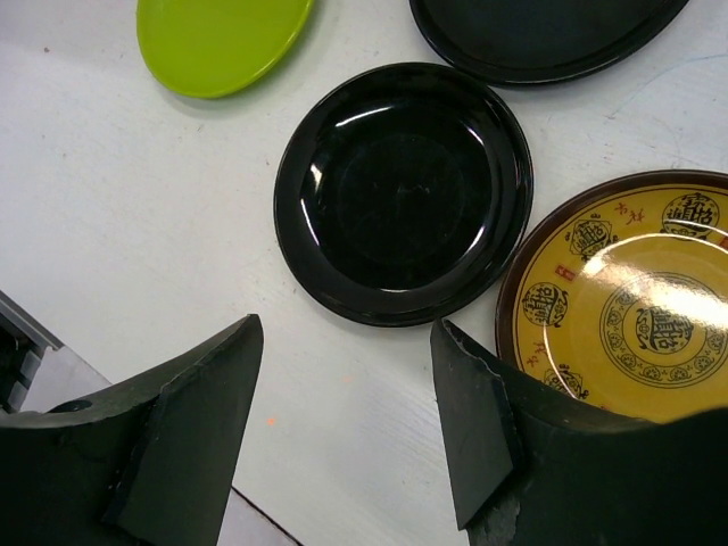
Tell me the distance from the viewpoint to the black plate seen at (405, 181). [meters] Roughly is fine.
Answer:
Estimated at 0.26 m.
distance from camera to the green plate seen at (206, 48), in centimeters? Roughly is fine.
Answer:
It's about 32 cm away.
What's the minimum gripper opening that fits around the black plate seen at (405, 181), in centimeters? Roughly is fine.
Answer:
I'd say 15 cm.
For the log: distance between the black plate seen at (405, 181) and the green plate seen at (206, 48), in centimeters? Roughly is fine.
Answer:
About 19 cm.
